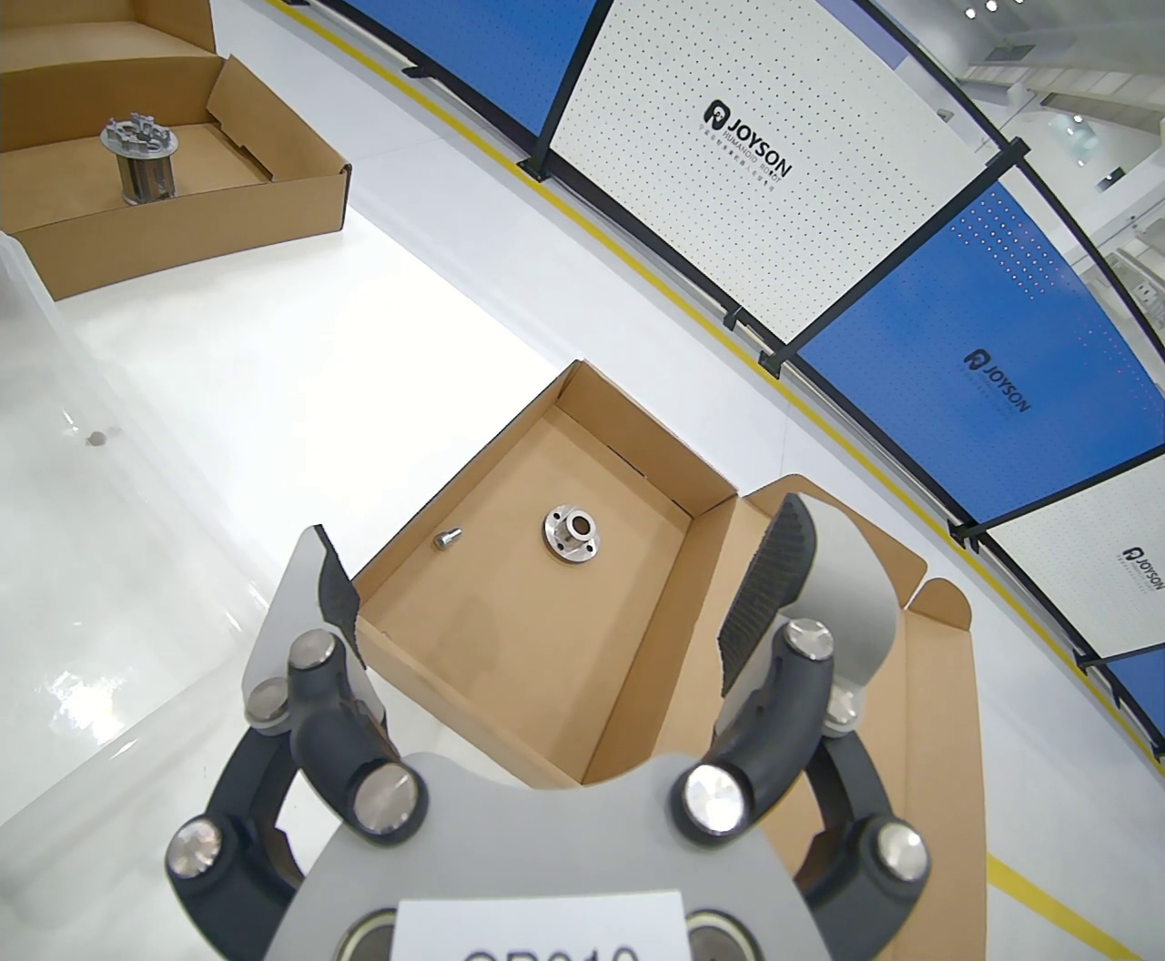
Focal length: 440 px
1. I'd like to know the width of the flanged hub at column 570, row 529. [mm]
47
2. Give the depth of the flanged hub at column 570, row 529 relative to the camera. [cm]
37.6
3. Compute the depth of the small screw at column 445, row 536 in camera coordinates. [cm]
33.4
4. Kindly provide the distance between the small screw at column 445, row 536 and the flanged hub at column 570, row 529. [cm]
10.3
